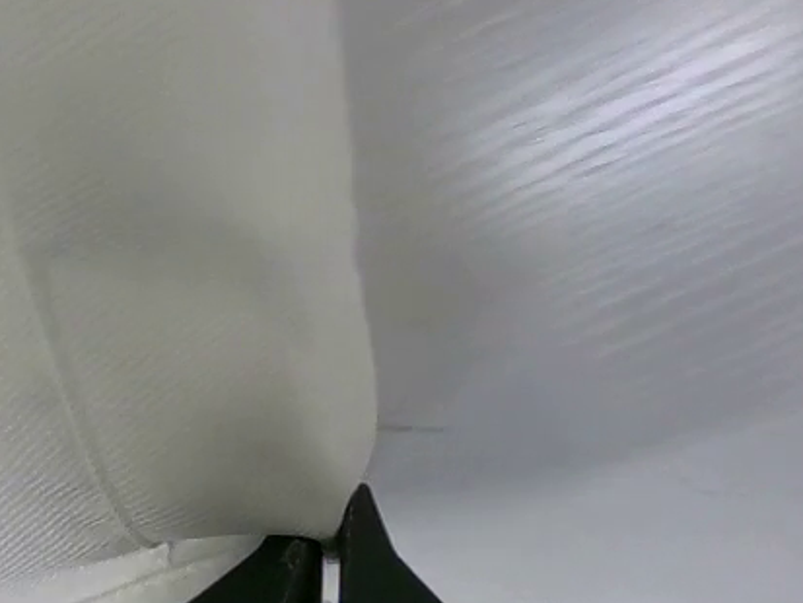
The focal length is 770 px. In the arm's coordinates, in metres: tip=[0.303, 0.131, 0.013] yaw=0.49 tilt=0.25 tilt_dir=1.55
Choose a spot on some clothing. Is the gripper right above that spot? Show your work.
Clothing: pixel (117, 294)
Spot straight below the gripper: (335, 486)
Offset right in the image ≈ -0.034 m
Offset up in the image ≈ 0.047 m
Image right, in the arm's axes = (cos(yaw), sin(yaw)) = (cos(0.49), sin(0.49)) = (0.882, 0.471)
Image up, in the arm's axes = (-sin(yaw), cos(yaw)) = (-0.471, 0.882)
Move = offset right × image right + offset up × image up = -0.034 × (0.882, 0.471) + 0.047 × (-0.471, 0.882) = (-0.052, 0.025) m
Goal = tip + move = (0.303, 0.131) + (-0.052, 0.025) = (0.251, 0.156) m
Length of the move = √((-0.052)² + 0.025²) = 0.058 m
Lined up (within 0.02 m)? 0.058 ≥ 0.02, so no
